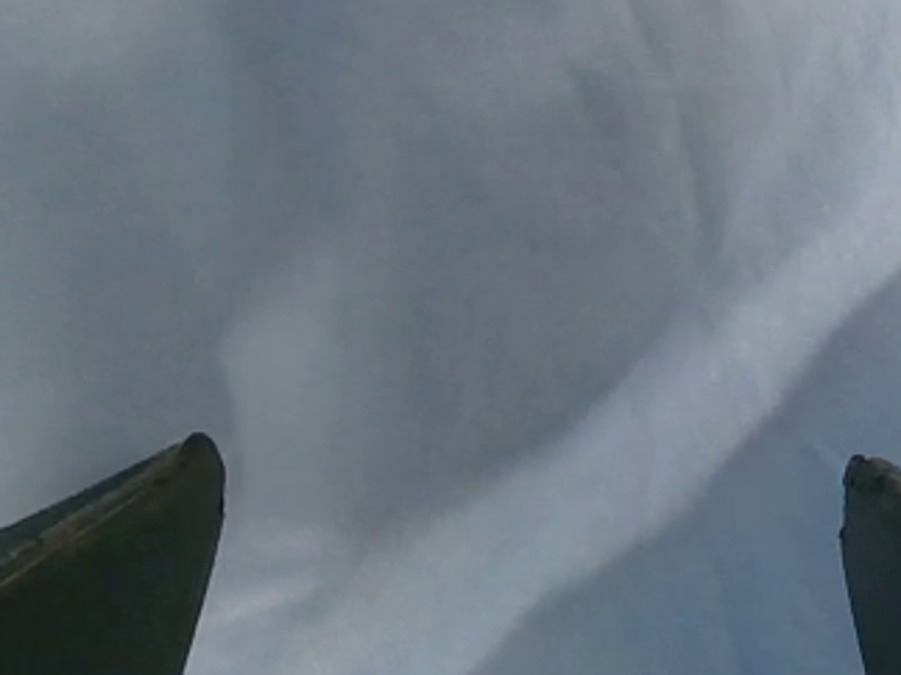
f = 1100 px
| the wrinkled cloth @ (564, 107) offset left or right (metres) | right 0.005 |
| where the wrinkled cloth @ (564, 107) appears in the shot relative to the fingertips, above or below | above |
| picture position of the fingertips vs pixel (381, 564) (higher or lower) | higher |
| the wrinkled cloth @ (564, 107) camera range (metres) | 0.152 |
